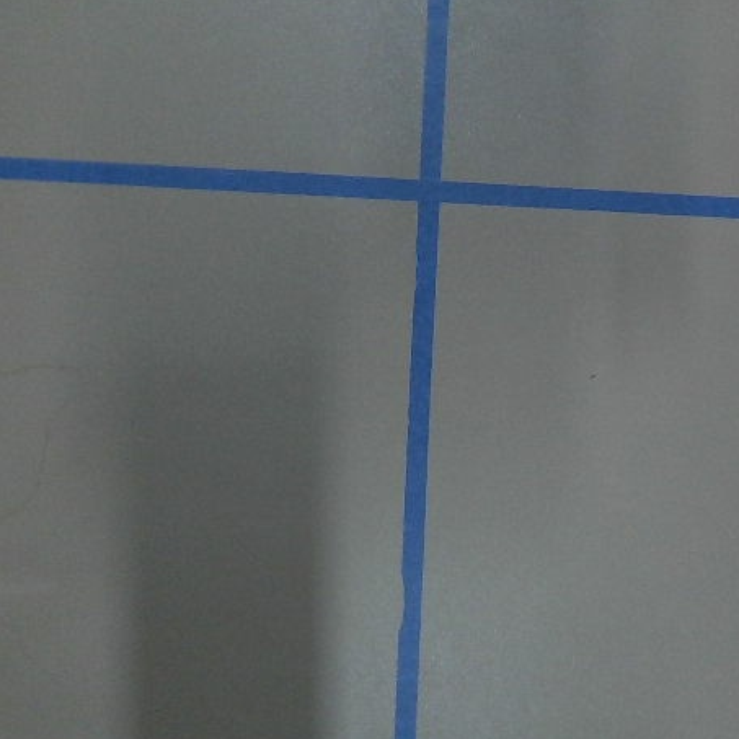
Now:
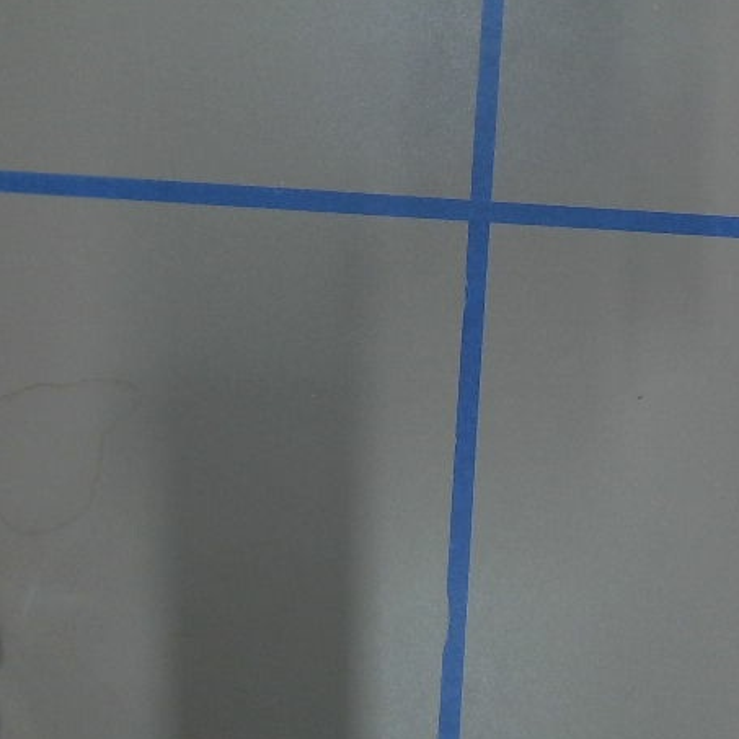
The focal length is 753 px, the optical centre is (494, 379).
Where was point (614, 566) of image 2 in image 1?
[569, 546]
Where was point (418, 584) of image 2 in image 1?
[373, 567]
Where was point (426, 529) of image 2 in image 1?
[380, 511]
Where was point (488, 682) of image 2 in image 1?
[445, 664]
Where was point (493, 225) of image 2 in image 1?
[443, 205]
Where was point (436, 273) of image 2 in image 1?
[386, 254]
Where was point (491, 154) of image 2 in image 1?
[440, 133]
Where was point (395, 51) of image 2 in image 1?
[341, 29]
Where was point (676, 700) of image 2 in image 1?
[632, 678]
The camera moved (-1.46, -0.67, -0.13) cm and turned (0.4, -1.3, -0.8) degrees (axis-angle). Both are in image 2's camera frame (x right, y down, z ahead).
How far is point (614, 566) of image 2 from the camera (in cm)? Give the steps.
Same point in image 1: (569, 546)
Lens distortion: small
Corrected for the turn = (569, 546) rotated by (-0.4, 1.3, 0.8) degrees = (584, 553)
Parallax in x = 584 - 614 = -30 px
Pixels from centre = 584 - 494 = 90 px
Depth = (focal length * move right - pixels from centre * move ahead) / parallax = (753 * (-1.46) - 90 * (-0.13)) / (-30) = (-1099.38 - (-11.7)) / (-30) = -1087.68 / (-30) = 36.3 cm
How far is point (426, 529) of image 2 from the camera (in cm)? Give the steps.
Same point in image 1: (380, 511)
Lens distortion: small
Corrected for the turn = (380, 511) rotated by (-0.4, 1.3, 0.8) degrees = (395, 515)
Parallax in x = 395 - 426 = -31 px
Pixels from centre = 395 - 494 = -99 px
Depth = (focal length * move right - pixels from centre * move ahead) / parallax = (753 * (-1.46) - (-99) * (-0.13)) / (-31) = (-1099.38 - 12.87) / (-31) = -1112.25 / (-31) = 35.9 cm
